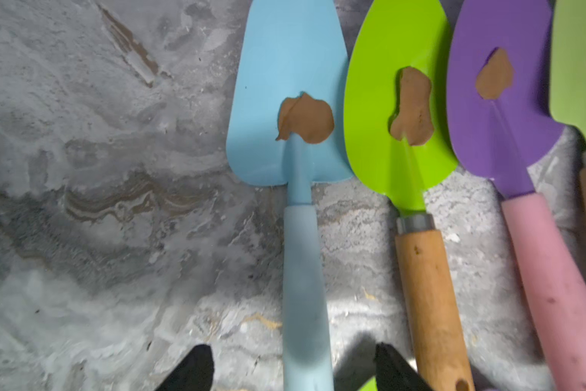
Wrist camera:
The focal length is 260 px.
When the purple trowel at pixel (x=503, y=131) is spotted before the light-blue hand trowel at pixel (x=292, y=54) during a straight side-to-side glance across the photo, toward which side, right or left, is the glance moving?
1. left
2. right
Answer: 1.
On the horizontal interval spanning the centers of the purple trowel at pixel (x=503, y=131) and the light-blue hand trowel at pixel (x=292, y=54), which end, left or right, is the purple trowel at pixel (x=503, y=131) at?
1. left
2. right
Answer: 2.
